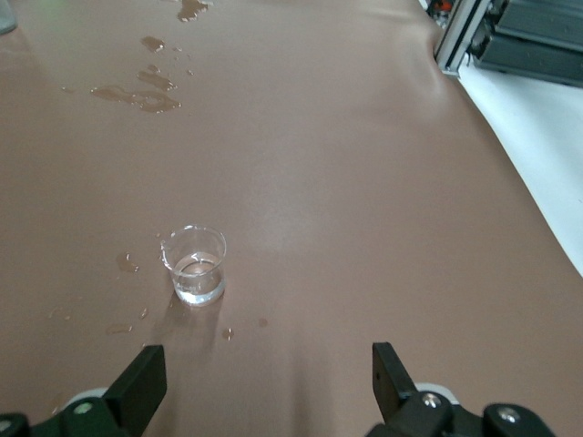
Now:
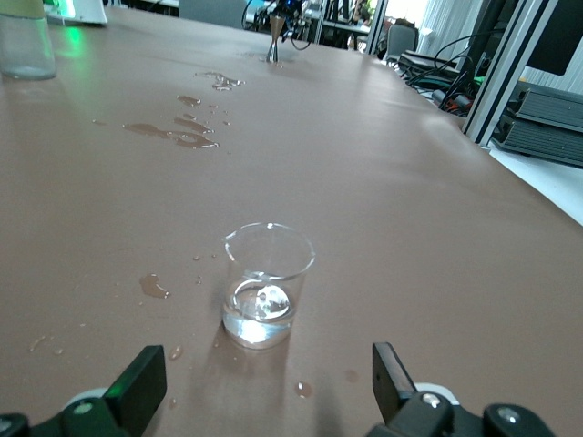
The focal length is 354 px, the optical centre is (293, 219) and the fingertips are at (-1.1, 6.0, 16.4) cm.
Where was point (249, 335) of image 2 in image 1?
[191, 299]
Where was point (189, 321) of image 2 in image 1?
[153, 289]
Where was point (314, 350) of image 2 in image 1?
[240, 304]
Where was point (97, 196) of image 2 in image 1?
[76, 181]
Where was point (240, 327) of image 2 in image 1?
[185, 295]
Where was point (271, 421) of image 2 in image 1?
[204, 358]
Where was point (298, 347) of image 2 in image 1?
[228, 303]
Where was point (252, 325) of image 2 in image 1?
[190, 296]
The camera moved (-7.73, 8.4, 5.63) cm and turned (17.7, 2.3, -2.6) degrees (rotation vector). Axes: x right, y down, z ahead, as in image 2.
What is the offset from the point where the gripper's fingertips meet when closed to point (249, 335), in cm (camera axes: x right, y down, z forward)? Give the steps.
Same point in image 1: (191, 299)
Lens distortion: small
With the camera's turn undone = (191, 299) rotated by (-17.7, -2.3, 2.6) degrees = (154, 423)
Shift in x = 154 - 249 = -95 px
Pixels from centre = 154 - 293 = -139 px
Depth = (focal length * move right - pixels from centre * move ahead) / shift = (354 * (-7.73) - (-139) * 5.63) / (-95) = (-2736.42 - (-782.57)) / (-95) = -1953.85 / (-95) = 20.6 cm
Right of the camera = (x - centre x) * depth / focal length = (249 - 293) * 20.6 / 354 = -2.6 cm
Down from the camera = (y - centre y) * depth / focal length = (335 - 219) * 20.6 / 354 = 6.8 cm
From the fingertips = (right, down, depth) - fingertips = (-2.6, 6.8, 20.6) - (-1.1, 6.0, 16.4) = (-1.5, 0.8, 4.2) cm
Would closing now pinch that exact spot? no
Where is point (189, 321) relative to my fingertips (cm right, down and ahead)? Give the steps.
Same point in image 1: (153, 289)
Lens distortion: small
With the camera's turn undone = (153, 289) rotated by (-17.7, -2.3, 2.6) degrees = (112, 409)
Shift in y = 409 - 321 = 88 px
Pixels from centre = 409 - 219 = 190 px
Depth = (focal length * move down - pixels from centre * move ahead) / shift = (354 * 8.4 - 190 * 5.63) / 88 = (2973.6 - 1069.7) / 88 = 1903.9 / 88 = 21.6 cm
Right of the camera = (x - centre x) * depth / focal length = (189 - 293) * 21.6 / 354 = -6.3 cm
Down from the camera = (y - centre y) * depth / focal length = (321 - 219) * 21.6 / 354 = 6.2 cm
From the fingertips = (right, down, depth) - fingertips = (-6.3, 6.2, 21.6) - (-1.1, 6.0, 16.4) = (-5.2, 0.2, 5.2) cm
Would closing now pinch that exact spot? no
